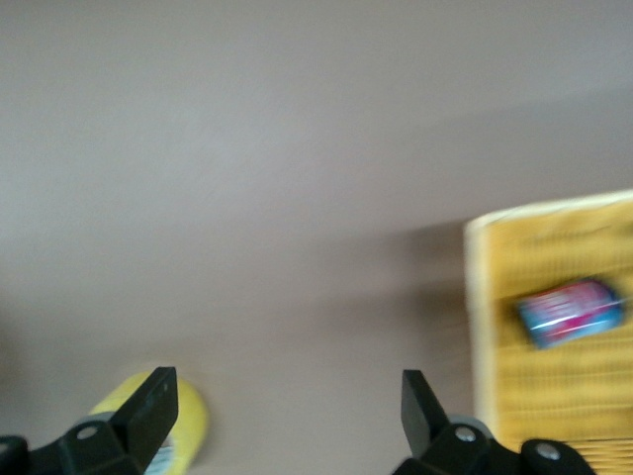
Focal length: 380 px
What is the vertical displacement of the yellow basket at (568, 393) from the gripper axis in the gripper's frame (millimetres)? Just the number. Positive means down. 118
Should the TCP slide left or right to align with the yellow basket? right
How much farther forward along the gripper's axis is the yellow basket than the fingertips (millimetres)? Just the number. 200
